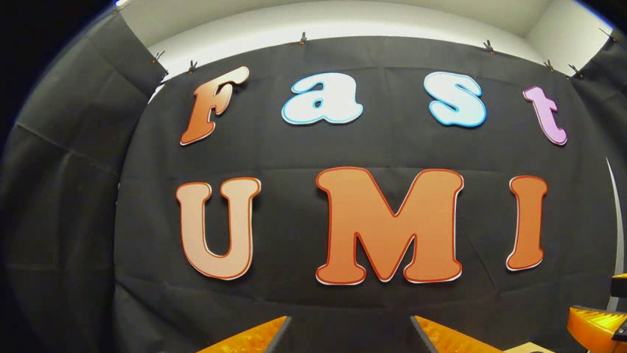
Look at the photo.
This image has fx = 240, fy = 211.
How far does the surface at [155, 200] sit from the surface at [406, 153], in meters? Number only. 0.788
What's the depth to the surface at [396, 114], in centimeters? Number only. 58.9
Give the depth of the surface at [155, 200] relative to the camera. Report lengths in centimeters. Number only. 67.0
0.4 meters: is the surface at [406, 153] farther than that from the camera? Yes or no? Yes.
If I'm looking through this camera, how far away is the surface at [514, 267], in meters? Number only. 0.400
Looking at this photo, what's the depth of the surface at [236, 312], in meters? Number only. 0.542
